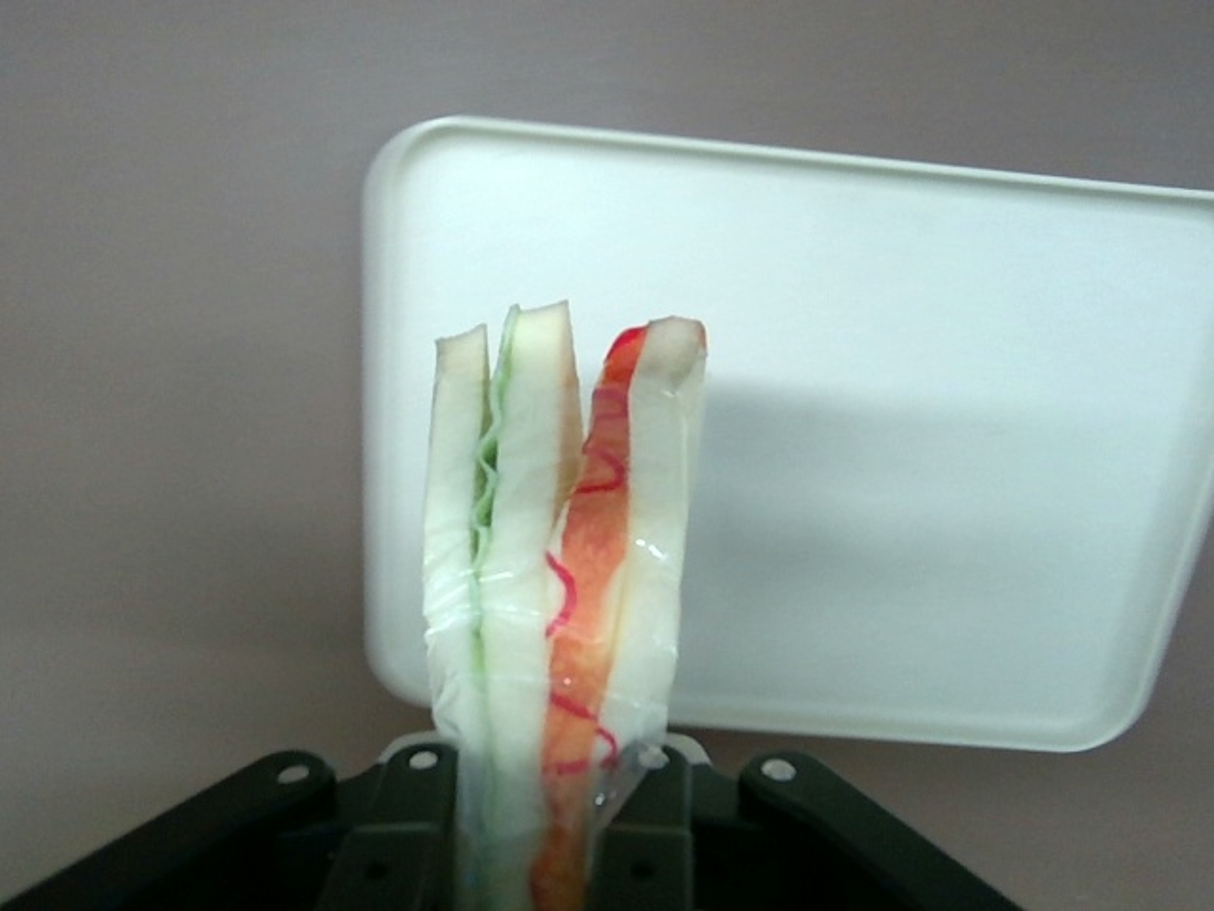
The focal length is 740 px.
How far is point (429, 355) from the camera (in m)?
0.32
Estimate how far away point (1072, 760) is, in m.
0.38
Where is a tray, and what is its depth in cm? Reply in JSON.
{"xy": [951, 513], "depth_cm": 34.0}
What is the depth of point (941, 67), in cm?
29.3
